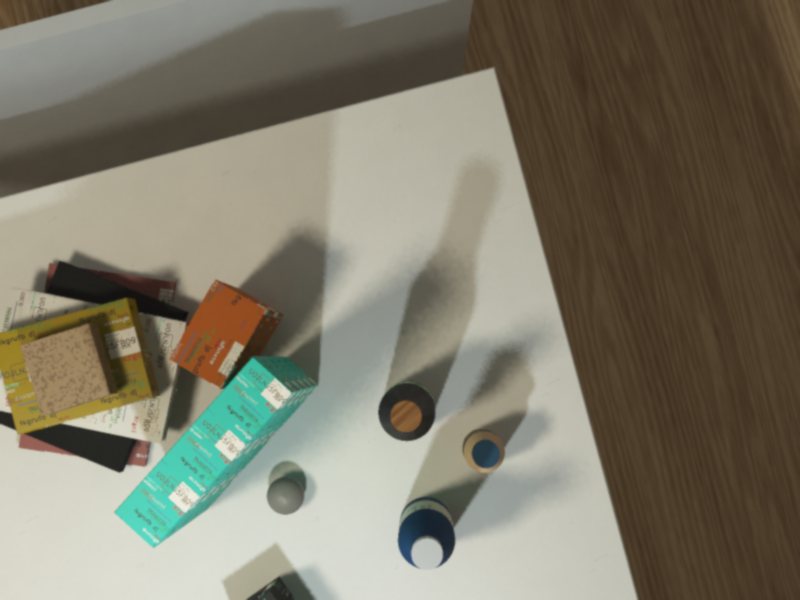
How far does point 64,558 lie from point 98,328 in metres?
0.287

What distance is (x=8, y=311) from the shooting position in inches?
55.26

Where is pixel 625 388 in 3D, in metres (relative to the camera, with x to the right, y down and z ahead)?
(0.408, 0.160, 2.291)

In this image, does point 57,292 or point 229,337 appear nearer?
point 229,337

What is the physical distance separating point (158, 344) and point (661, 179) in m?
1.204

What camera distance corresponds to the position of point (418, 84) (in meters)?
2.005

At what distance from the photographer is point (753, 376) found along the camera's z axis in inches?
90.09

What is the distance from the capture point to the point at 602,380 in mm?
2292

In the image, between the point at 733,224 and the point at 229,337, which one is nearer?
the point at 229,337

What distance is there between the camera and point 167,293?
57.10 inches

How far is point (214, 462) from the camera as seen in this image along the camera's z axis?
115.7 cm

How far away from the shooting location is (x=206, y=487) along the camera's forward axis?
115.6 centimetres

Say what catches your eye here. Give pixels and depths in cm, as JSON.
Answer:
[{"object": "ball", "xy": [285, 495], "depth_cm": 140.8}]

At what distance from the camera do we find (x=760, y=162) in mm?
2306

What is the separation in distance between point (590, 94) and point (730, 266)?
15.89 inches

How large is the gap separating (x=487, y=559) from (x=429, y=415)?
0.241m

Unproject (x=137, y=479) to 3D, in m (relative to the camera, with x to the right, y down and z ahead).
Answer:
(-0.301, 0.206, 1.453)

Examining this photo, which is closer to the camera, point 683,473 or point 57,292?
point 57,292
